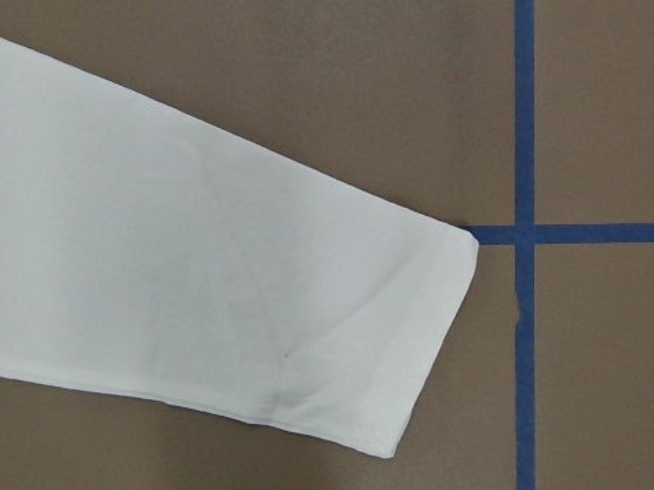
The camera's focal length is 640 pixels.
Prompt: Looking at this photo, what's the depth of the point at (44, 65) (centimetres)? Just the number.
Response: 33.8

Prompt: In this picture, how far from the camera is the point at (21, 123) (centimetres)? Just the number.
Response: 33.9

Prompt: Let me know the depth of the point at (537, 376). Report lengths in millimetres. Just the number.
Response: 325

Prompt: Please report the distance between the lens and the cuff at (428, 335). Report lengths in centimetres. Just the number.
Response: 32.5

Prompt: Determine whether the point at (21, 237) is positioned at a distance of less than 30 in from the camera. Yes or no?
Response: yes

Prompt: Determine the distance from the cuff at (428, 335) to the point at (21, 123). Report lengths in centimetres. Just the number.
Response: 23.9

